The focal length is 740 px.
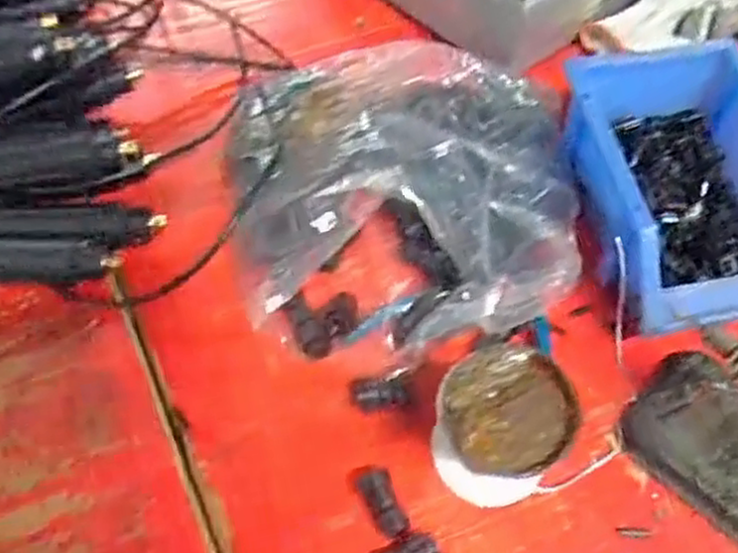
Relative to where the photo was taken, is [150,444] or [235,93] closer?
[150,444]

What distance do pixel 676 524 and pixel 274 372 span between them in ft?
0.80

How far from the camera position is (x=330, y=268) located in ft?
1.58

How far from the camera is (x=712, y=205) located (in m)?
0.48

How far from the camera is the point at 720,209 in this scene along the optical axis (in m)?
0.48

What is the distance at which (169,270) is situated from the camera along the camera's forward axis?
49.0 centimetres

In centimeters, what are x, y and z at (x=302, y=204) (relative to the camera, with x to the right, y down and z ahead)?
(-3.7, -4.0, 41.0)

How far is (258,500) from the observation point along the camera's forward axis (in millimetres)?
416

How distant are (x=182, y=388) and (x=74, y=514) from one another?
0.09 m

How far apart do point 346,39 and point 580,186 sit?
24.2 centimetres

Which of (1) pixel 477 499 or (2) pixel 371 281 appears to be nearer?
(1) pixel 477 499

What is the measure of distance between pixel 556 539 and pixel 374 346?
0.15 m

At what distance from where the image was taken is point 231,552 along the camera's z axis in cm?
40.1

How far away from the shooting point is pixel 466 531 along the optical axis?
399 mm

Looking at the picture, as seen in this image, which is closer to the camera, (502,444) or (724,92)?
(502,444)

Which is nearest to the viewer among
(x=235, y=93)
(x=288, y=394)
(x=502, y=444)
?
(x=502, y=444)

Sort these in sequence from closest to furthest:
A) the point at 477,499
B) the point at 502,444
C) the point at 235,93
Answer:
the point at 502,444
the point at 477,499
the point at 235,93

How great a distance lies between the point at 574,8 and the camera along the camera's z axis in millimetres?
540

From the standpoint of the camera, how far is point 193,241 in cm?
50.4

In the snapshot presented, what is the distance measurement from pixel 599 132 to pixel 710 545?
244mm

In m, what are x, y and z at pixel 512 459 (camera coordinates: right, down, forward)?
(0.070, 0.089, 0.356)

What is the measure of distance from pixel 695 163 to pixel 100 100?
0.42 m

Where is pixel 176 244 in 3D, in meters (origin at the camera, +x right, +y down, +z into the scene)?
(-0.128, -0.022, 0.501)
